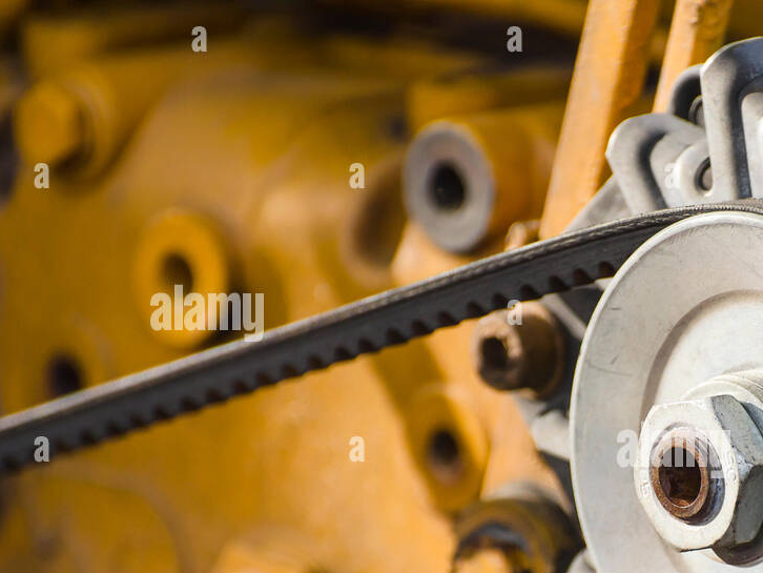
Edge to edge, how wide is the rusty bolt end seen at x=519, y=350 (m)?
0.016m

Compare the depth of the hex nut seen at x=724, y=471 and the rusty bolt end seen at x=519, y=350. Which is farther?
the rusty bolt end

